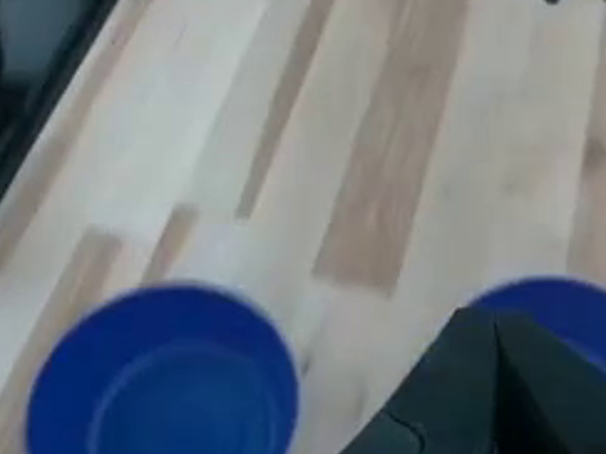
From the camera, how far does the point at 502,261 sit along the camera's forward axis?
0.43 m

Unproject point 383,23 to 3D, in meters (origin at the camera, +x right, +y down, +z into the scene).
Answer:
(0.054, -0.135, 0.532)

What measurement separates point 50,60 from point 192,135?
11.5cm

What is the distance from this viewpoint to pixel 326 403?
0.41 m

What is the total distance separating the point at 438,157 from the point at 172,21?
0.674ft

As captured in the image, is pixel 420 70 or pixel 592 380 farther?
pixel 420 70

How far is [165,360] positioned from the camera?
424mm

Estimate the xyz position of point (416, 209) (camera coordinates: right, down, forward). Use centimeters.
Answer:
(6.5, -1.0, 45.8)

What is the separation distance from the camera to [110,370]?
0.41m

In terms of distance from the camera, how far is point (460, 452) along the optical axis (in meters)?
0.07

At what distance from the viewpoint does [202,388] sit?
0.41 m

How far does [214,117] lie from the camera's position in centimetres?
50.4

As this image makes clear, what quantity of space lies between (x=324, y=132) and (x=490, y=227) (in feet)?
0.38

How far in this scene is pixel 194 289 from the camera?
1.285ft

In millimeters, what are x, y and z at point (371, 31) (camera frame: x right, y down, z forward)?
(46, -130, 530)

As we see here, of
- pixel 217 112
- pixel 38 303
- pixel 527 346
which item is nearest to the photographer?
pixel 527 346

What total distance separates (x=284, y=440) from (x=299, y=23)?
280 mm

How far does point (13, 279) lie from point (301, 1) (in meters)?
0.25

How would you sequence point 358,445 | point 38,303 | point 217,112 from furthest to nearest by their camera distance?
point 217,112
point 38,303
point 358,445

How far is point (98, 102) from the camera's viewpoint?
1.701ft

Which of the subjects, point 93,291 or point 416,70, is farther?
point 416,70

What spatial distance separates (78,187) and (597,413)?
44.4 cm

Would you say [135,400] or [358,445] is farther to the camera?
[135,400]
